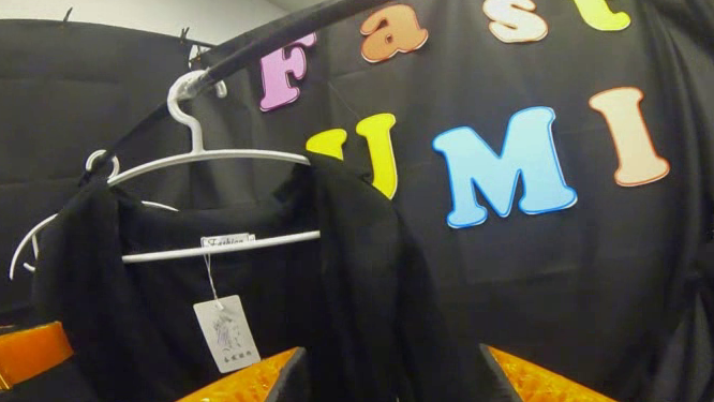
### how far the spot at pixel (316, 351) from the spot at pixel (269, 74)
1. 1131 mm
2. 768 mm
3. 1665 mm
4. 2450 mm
1. 1131 mm

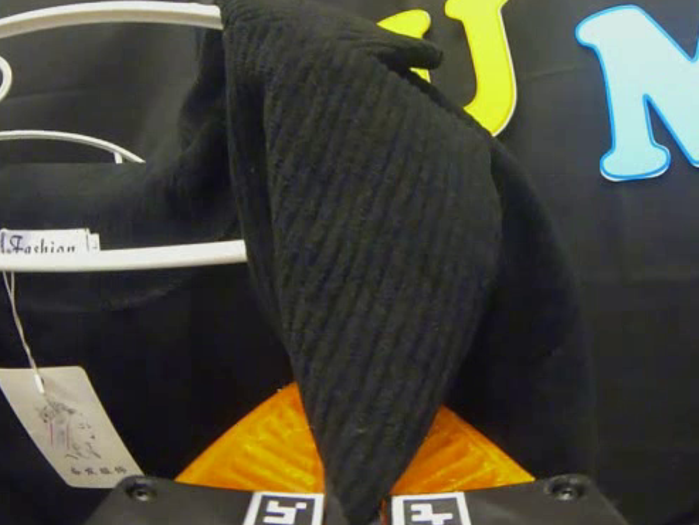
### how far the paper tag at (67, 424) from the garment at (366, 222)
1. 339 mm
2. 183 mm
2. 183 mm

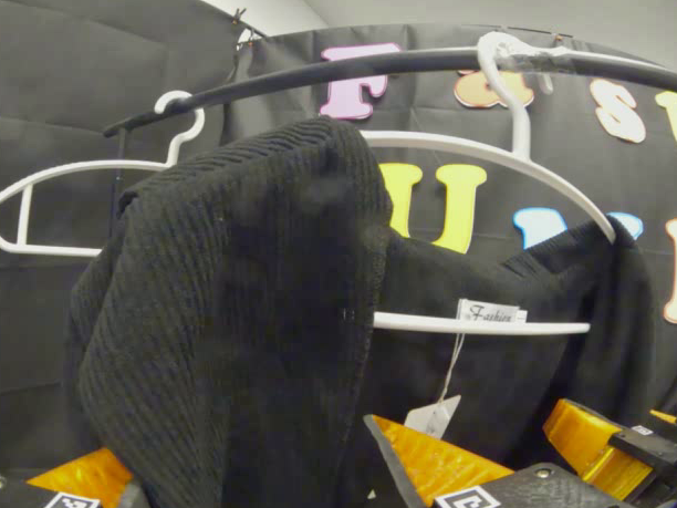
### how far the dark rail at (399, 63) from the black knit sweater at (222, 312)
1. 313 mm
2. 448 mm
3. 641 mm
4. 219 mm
4. 219 mm

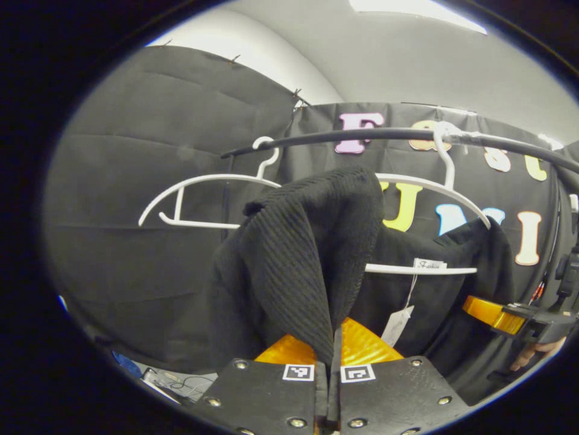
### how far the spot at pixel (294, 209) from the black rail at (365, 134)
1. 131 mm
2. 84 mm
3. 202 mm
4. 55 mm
3. 202 mm

